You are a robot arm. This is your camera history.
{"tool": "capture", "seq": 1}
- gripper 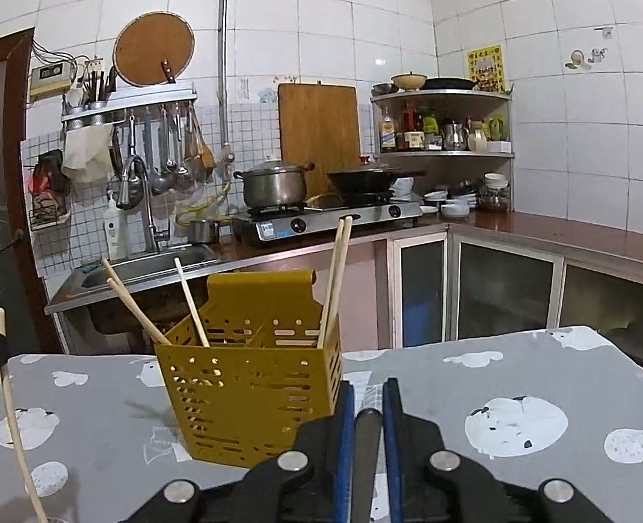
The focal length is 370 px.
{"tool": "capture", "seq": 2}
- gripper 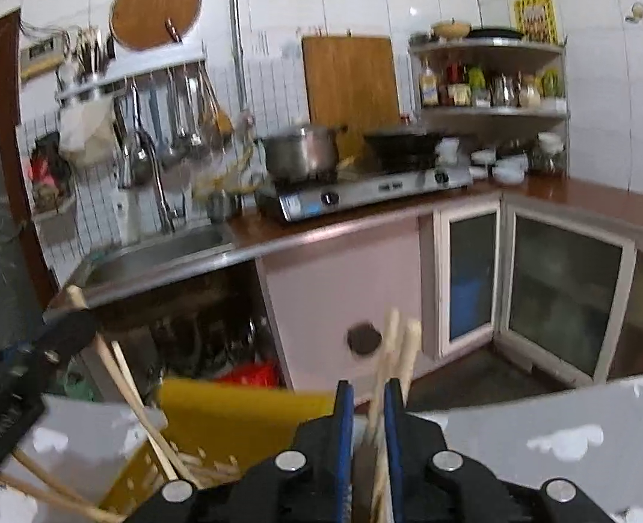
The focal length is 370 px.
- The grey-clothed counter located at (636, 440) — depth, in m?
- 0.22 metres.
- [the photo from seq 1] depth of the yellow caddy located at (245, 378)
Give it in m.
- 0.28 metres.
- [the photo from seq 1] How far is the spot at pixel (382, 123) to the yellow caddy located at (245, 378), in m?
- 1.87 metres.
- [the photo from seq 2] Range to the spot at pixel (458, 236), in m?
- 1.23 metres.
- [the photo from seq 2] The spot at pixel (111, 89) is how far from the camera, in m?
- 1.09 metres.
